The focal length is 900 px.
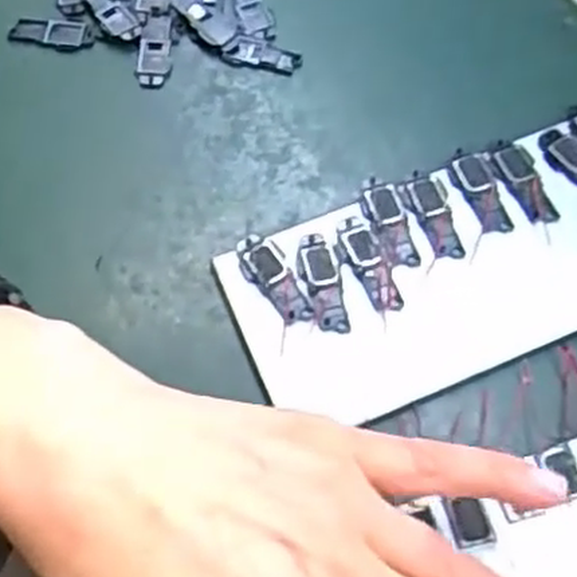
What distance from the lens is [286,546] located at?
0.248m

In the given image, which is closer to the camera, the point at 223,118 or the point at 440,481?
the point at 440,481

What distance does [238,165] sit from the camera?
38.2cm

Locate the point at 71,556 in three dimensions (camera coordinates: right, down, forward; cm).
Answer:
(-5.6, 6.8, 24.4)

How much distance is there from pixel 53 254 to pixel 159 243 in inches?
1.70

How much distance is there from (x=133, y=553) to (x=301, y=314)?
13.0 centimetres

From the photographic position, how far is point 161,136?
0.384m

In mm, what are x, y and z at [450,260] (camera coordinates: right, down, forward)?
(62, -12, 360)

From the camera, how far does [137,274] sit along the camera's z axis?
359mm

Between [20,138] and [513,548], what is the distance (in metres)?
0.248

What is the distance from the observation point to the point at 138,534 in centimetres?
24.4

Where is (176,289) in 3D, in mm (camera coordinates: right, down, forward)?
(-44, 0, 358)

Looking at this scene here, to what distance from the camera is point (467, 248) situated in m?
0.361

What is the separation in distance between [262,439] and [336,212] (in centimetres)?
12.5

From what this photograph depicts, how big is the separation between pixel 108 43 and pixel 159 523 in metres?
0.236

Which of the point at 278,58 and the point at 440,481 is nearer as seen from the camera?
the point at 440,481

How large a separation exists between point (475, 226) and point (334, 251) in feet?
0.187

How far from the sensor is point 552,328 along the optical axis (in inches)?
13.83

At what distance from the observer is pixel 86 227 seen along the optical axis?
1.206ft

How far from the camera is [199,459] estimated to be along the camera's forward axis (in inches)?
10.10
